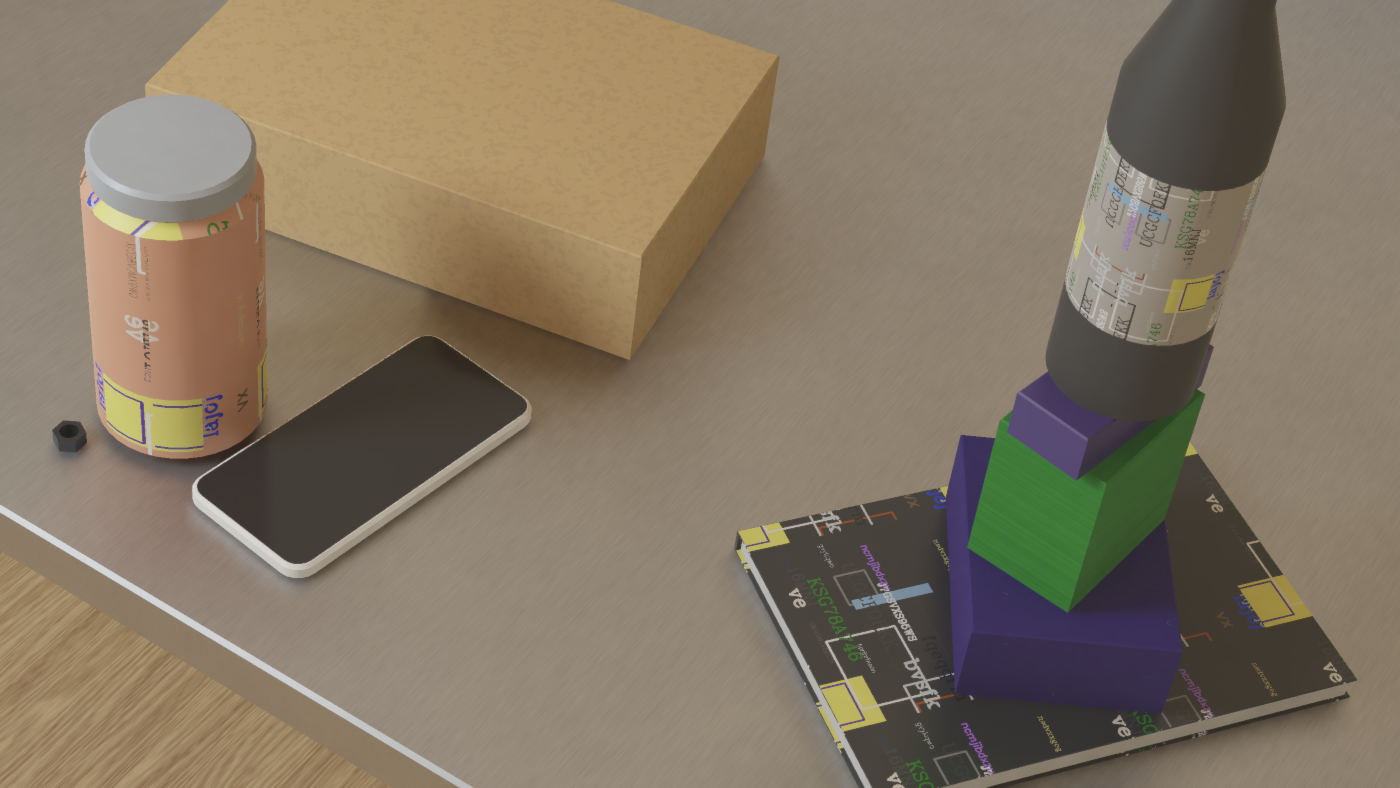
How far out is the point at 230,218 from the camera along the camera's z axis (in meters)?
1.07

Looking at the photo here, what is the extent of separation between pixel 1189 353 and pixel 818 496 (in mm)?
235

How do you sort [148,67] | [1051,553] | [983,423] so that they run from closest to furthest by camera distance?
[1051,553]
[983,423]
[148,67]

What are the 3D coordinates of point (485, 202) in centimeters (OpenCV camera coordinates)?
(-9.8, -8.8, 119.8)

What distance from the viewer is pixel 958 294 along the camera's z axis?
1.28 meters

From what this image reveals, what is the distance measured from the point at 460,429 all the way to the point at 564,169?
5.43 inches

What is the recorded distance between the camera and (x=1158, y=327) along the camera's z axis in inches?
38.36

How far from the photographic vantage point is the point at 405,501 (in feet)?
3.73

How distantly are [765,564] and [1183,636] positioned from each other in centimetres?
18.1

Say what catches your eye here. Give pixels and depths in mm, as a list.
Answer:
- box [493, 144]: 1229 mm
- nut [66, 431]: 1152 mm

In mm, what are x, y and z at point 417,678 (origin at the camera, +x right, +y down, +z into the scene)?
(-116, 117, 1075)

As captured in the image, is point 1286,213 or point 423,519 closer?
point 423,519

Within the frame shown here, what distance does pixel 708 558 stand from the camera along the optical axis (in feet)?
3.74

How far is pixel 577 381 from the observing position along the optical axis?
121.3cm

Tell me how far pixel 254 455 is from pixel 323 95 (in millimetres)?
195

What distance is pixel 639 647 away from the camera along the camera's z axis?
110.0cm

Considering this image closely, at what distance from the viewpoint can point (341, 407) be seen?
1.17m

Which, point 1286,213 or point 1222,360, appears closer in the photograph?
point 1222,360
